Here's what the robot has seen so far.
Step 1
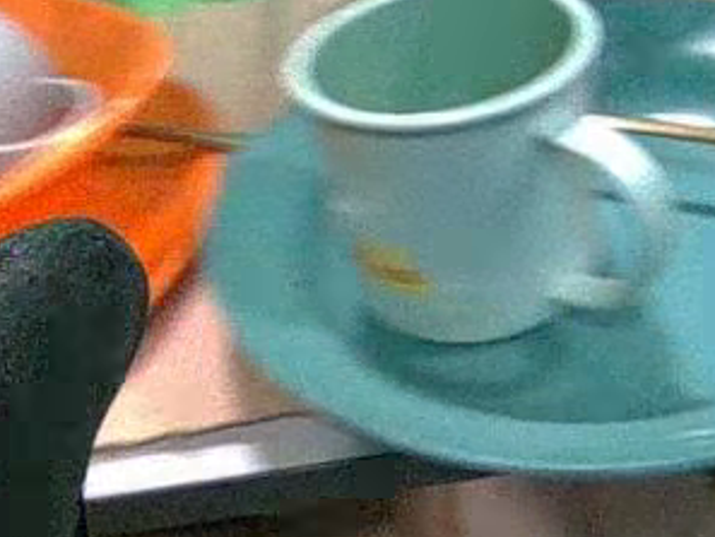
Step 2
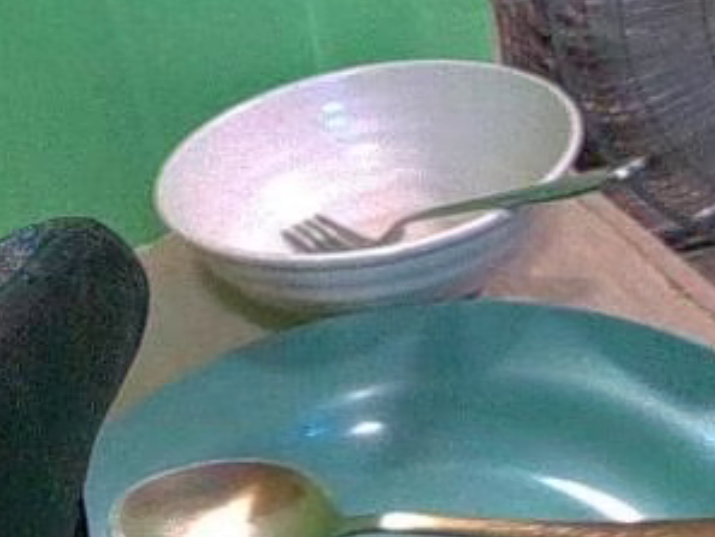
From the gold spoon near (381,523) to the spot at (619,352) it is 8 cm.
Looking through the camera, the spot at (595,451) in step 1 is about 22 cm away.
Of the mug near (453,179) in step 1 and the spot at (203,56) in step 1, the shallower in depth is the mug near (453,179) in step 1.
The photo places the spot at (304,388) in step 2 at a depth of 32 cm.
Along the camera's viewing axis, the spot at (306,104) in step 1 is 24 cm out.
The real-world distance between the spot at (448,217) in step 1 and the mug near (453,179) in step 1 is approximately 1 cm.
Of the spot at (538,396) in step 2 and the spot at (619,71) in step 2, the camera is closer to the spot at (538,396) in step 2.
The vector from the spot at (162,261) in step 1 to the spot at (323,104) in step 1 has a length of 10 cm.
